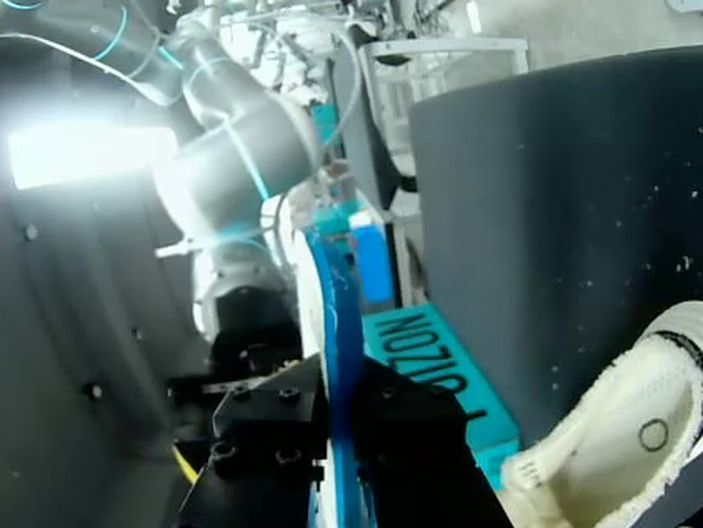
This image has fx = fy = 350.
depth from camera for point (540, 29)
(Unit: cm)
99.1
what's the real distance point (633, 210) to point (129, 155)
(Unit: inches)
119.9
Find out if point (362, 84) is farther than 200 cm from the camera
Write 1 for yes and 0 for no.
0
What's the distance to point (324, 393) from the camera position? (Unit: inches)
3.8
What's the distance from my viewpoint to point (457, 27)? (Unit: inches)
64.1
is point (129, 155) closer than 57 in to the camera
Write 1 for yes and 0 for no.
0
